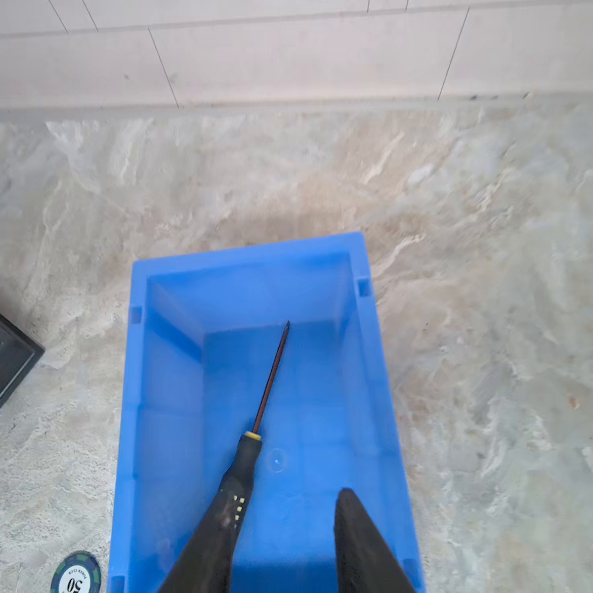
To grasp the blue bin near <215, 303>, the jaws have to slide left.
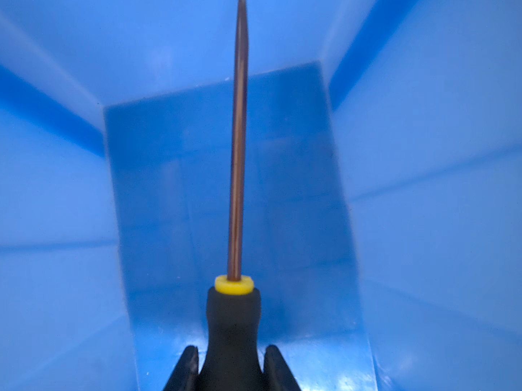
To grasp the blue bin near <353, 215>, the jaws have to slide right.
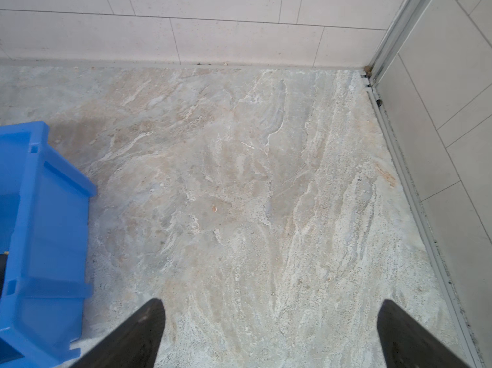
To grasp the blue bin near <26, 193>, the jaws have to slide left.
